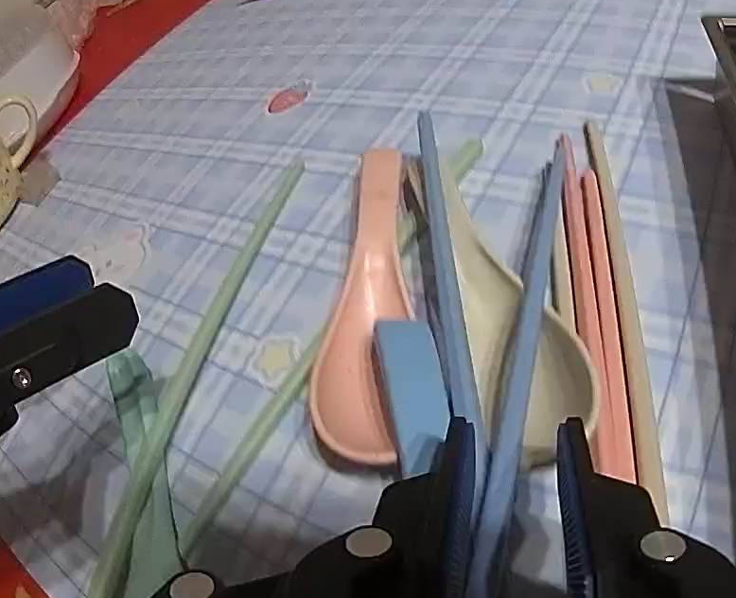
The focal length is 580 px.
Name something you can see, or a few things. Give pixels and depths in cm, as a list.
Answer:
- blue spoon (411,393): 15.2 cm
- blue chopsticks (527,336): 15.4 cm

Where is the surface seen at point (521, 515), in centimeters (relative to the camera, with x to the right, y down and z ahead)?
(3.8, 5.8, 14.3)

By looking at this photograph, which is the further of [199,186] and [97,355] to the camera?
[199,186]

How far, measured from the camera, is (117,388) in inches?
8.73

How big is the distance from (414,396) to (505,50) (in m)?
0.216

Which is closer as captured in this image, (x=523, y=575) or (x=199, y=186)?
(x=523, y=575)

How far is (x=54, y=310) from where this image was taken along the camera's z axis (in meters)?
0.139

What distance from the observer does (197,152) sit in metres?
0.316

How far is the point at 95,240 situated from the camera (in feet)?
0.977

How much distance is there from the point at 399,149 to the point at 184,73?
0.239 metres

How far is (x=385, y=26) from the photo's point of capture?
346mm

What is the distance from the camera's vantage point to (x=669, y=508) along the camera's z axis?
0.423 feet

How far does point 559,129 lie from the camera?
0.765ft

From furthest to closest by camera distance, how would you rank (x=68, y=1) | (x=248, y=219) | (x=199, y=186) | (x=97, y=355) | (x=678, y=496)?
(x=68, y=1), (x=199, y=186), (x=248, y=219), (x=97, y=355), (x=678, y=496)

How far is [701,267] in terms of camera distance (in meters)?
0.169

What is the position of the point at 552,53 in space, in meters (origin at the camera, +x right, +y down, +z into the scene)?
(0.091, -0.129, 0.273)

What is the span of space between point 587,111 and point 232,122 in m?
0.199

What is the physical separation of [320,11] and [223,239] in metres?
0.234
